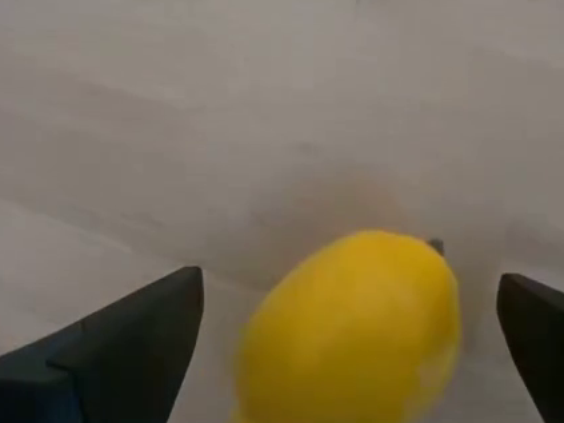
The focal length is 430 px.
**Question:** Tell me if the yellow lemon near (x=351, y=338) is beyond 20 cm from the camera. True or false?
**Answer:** false

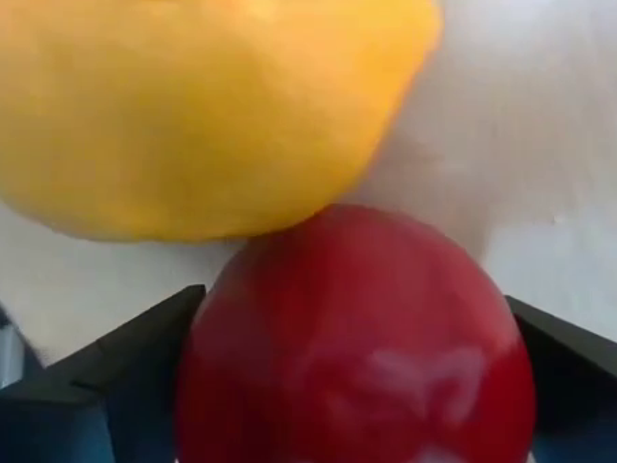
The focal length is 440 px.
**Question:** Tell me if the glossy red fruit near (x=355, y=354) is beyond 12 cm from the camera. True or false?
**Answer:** false

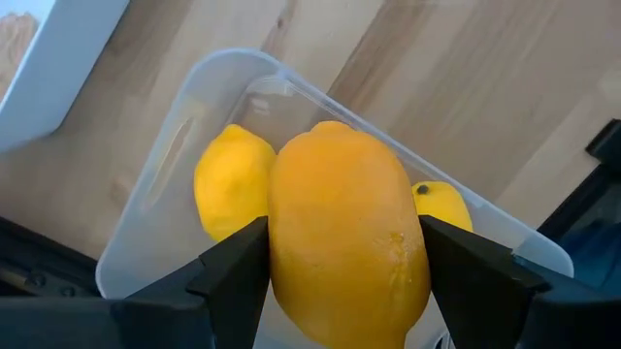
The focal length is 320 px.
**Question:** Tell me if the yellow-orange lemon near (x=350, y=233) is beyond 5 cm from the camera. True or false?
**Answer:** true

